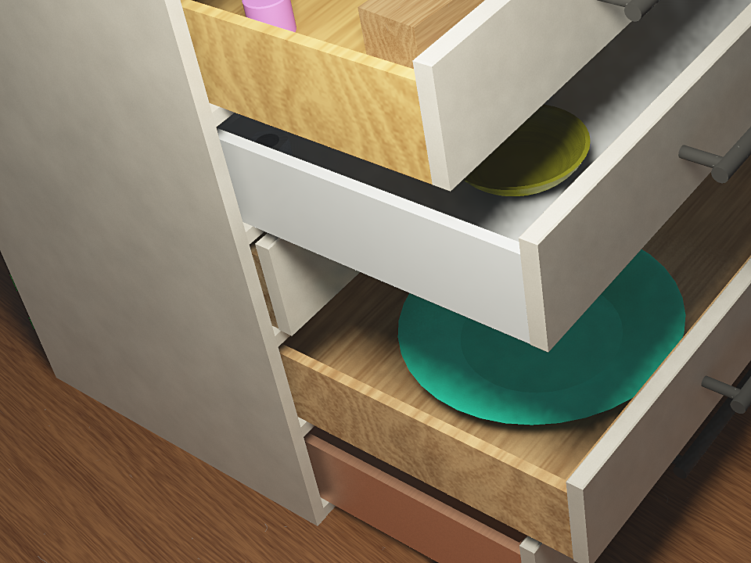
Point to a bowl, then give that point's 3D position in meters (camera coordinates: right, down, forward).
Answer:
(534, 155), at (0.102, -0.081, 0.886)

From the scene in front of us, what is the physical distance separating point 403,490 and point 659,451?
18.9cm

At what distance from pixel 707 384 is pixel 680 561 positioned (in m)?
0.153

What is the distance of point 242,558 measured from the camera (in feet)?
3.467

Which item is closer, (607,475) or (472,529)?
(607,475)

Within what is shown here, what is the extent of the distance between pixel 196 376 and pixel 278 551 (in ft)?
0.489

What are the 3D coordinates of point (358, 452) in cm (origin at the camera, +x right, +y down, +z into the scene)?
(-1.3, 13.7, 110.1)

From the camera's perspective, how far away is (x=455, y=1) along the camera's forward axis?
0.808 meters

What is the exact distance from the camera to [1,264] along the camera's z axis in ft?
4.524

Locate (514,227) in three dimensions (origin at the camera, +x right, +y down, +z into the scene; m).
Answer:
(0.085, -0.033, 0.842)

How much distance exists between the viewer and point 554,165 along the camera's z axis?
875 mm

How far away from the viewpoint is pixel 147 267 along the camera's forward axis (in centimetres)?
98.2

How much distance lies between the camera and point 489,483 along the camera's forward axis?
894 mm

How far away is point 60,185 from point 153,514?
284 millimetres

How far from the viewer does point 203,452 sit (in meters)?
1.126

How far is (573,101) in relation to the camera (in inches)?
36.62

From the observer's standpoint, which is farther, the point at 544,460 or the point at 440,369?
the point at 440,369
